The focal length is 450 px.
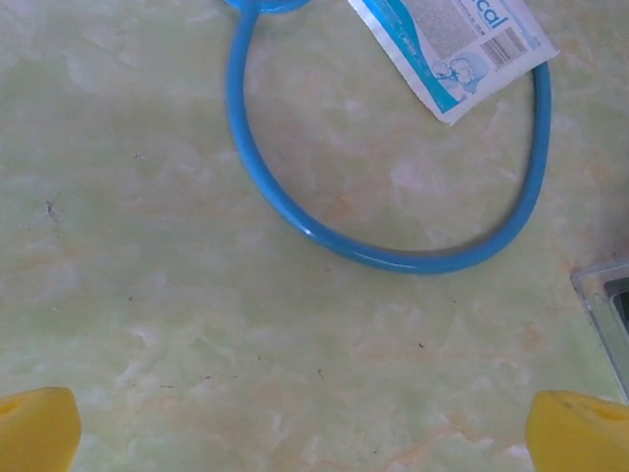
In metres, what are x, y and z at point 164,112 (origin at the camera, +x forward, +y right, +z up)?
(0.217, -0.073, 0.060)

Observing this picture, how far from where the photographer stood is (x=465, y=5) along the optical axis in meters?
0.276

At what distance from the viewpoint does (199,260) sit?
0.204m

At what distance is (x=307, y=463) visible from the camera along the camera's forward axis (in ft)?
0.637

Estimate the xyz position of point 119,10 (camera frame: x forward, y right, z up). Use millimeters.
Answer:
(224, -98, 113)

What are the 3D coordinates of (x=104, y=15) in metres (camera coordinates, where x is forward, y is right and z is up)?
(0.222, -0.105, 0.110)

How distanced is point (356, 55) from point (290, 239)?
0.116 m

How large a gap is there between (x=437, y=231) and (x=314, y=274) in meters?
0.073

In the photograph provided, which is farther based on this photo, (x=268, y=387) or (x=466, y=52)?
(x=466, y=52)

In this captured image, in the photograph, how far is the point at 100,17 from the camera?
221 mm

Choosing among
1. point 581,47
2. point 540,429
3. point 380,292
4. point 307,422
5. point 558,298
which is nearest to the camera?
point 540,429

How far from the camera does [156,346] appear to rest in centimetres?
18.9

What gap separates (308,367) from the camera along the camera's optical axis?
20.5 cm

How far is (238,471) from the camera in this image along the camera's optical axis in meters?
0.186

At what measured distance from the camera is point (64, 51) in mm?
211

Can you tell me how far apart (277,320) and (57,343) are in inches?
3.64

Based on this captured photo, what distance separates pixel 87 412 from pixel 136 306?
4.6 cm

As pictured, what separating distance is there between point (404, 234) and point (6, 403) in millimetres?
192

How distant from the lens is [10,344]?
17.4 cm

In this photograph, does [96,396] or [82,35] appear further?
[82,35]

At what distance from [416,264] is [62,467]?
17.4cm

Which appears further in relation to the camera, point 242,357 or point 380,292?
point 380,292

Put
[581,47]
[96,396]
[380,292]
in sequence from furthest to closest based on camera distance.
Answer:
1. [581,47]
2. [380,292]
3. [96,396]
